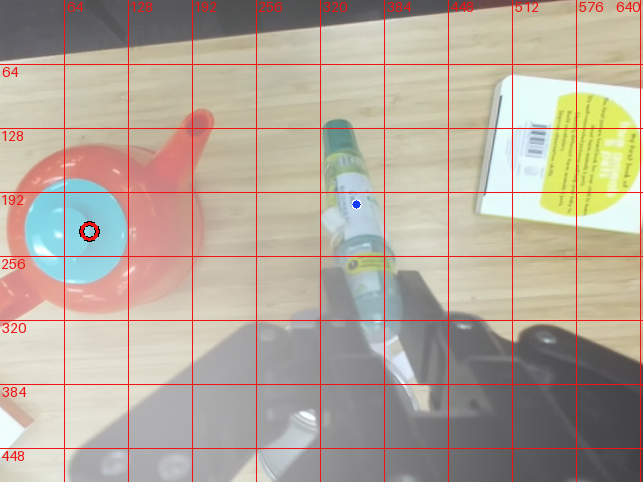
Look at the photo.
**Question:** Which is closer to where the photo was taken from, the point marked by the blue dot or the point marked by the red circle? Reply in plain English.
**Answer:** The point marked by the blue dot is nearer.

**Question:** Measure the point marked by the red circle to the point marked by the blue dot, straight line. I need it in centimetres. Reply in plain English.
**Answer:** It's about 14.7 centimetres.

